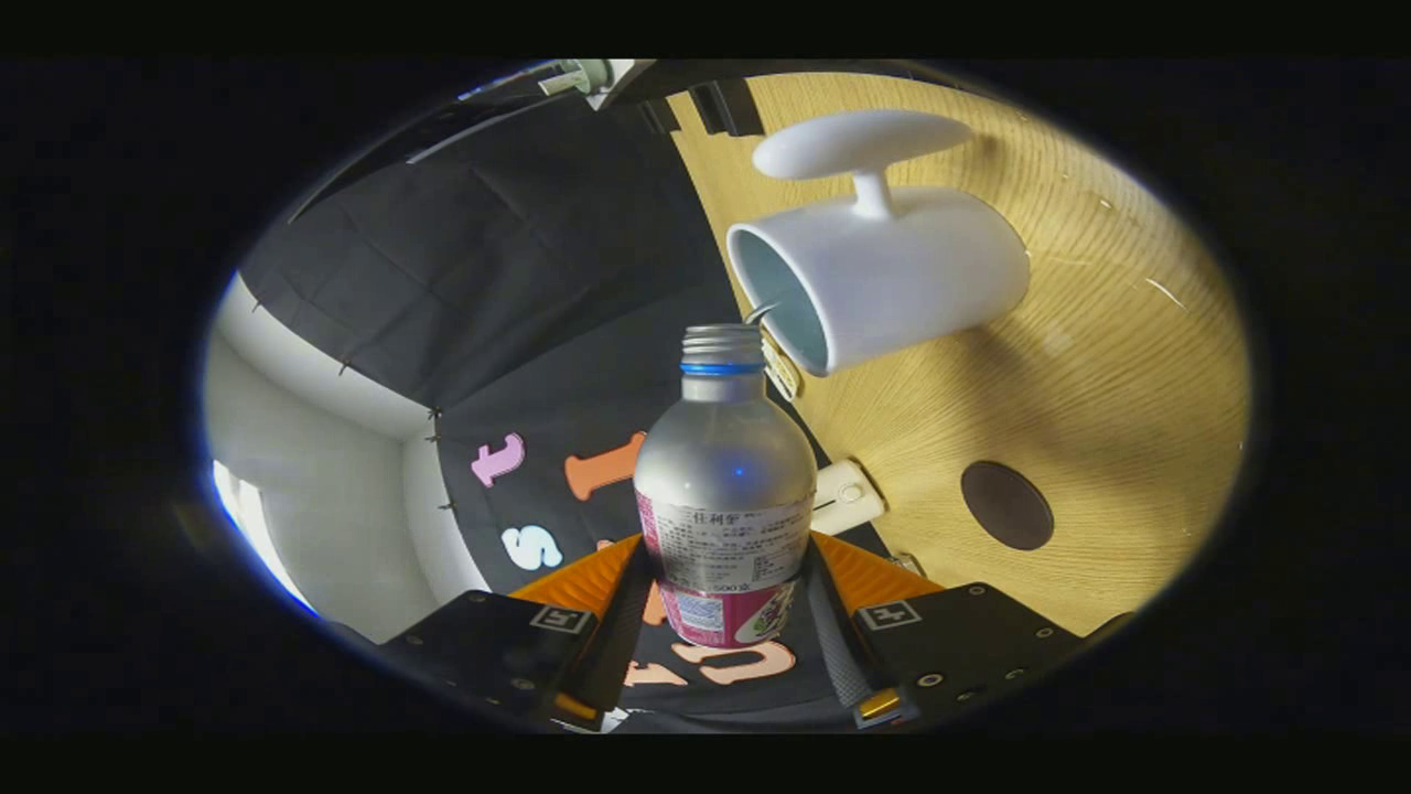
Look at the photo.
how wide would u say the bottle near 728,467 is
Tell me briefly. I'd say 2.1 inches.
How far does the camera sit from the white mug near 884,268? Tell me briefly. Its depth is about 3.4 inches.
What is the distance between the white mug near 884,268 and the bottle near 728,467, measured point to point? Tell me briefly. It's about 3.1 inches.
